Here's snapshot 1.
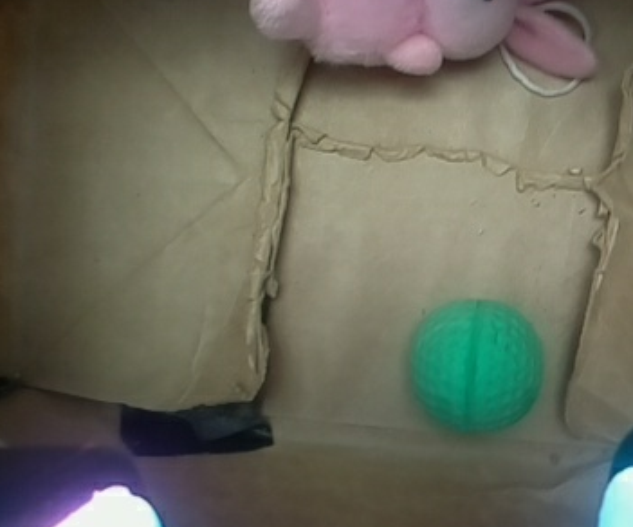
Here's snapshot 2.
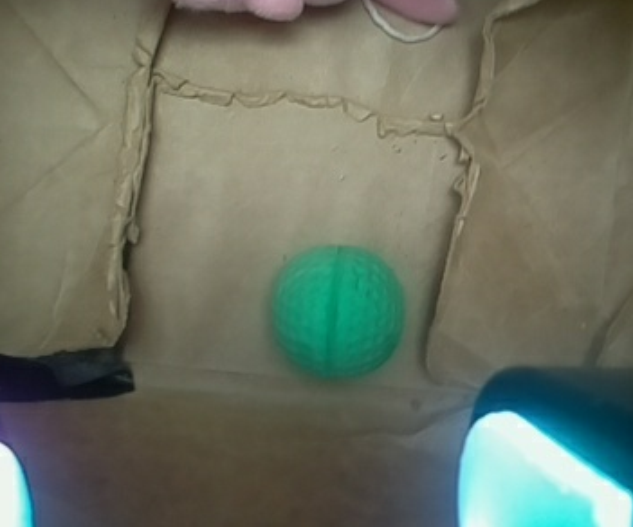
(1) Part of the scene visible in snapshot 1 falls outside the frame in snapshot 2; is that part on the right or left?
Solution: left
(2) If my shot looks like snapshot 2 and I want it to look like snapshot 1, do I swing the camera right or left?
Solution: left
